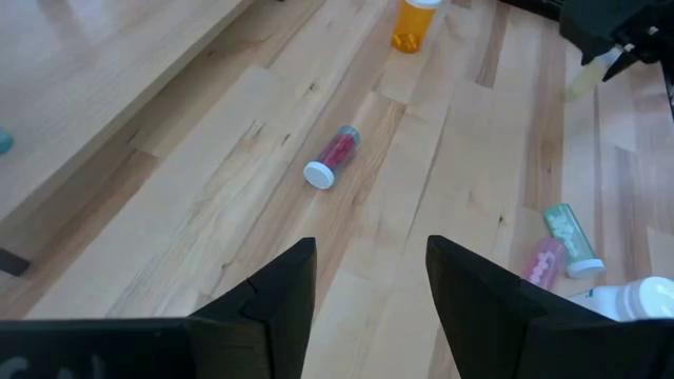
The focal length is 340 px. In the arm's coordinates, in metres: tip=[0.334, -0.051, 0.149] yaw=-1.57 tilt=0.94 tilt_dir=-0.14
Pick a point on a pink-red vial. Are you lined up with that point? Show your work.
Pink-red vial: pixel (321, 168)
Going straight down, the gripper lands at: (316, 340)
Error right in the picture ~ -0.003 m
Error up in the picture ~ 0.129 m
Picture right, in the arm's axes = (cos(yaw), sin(yaw)) = (cos(-1.57), sin(-1.57)) = (0.001, -1.000)
Picture up, in the arm's axes = (-sin(yaw), cos(yaw)) = (1.000, 0.001)
Move = error right * picture right + error up * picture up = -0.003 * (0.001, -1.000) + 0.129 * (1.000, 0.001) = (0.129, 0.003) m
Target = tip + move = (0.334, -0.051) + (0.129, 0.003) = (0.463, -0.048) m
Distance to move = sqrt(0.129**2 + 0.003**2) = 0.129 m
Lined up (within 0.02 m)? 0.129 >= 0.02, so no
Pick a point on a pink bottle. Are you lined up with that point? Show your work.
Pink bottle: pixel (546, 259)
Going straight down, the gripper lands at: (316, 340)
Error right in the picture ~ 0.193 m
Error up in the picture ~ 0.066 m
Picture right, in the arm's axes = (cos(yaw), sin(yaw)) = (cos(-1.57), sin(-1.57)) = (0.001, -1.000)
Picture up, in the arm's axes = (-sin(yaw), cos(yaw)) = (1.000, 0.001)
Move = error right * picture right + error up * picture up = 0.193 * (0.001, -1.000) + 0.066 * (1.000, 0.001) = (0.066, -0.193) m
Target = tip + move = (0.334, -0.051) + (0.066, -0.193) = (0.400, -0.244) m
Distance to move = sqrt(0.066**2 + (-0.193)**2) = 0.204 m
Lined up (within 0.02 m)? 0.204 >= 0.02, so no
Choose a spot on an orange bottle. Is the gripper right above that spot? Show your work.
Orange bottle: pixel (403, 42)
Going straight down, the gripper lands at: (316, 340)
Error right in the picture ~ 0.093 m
Error up in the picture ~ 0.338 m
Picture right, in the arm's axes = (cos(yaw), sin(yaw)) = (cos(-1.57), sin(-1.57)) = (0.001, -1.000)
Picture up, in the arm's axes = (-sin(yaw), cos(yaw)) = (1.000, 0.001)
Move = error right * picture right + error up * picture up = 0.093 * (0.001, -1.000) + 0.338 * (1.000, 0.001) = (0.338, -0.093) m
Target = tip + move = (0.334, -0.051) + (0.338, -0.093) = (0.672, -0.144) m
Distance to move = sqrt(0.338**2 + (-0.093)**2) = 0.351 m
Lined up (within 0.02 m)? 0.351 >= 0.02, so no
